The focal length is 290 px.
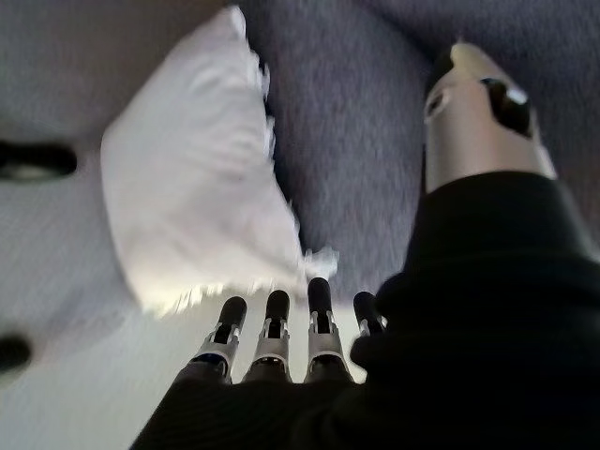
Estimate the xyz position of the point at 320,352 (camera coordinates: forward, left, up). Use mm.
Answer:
(105, -8, -45)

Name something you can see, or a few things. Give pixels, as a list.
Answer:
- cushion [202, 197]

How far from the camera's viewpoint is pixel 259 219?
36.7cm

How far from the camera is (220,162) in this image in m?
0.38

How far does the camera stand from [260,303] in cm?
66.1

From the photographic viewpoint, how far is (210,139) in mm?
379

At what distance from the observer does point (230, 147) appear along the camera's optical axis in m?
0.38

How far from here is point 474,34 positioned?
61.5 centimetres

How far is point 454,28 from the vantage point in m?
0.62

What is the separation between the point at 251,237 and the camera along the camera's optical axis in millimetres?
368
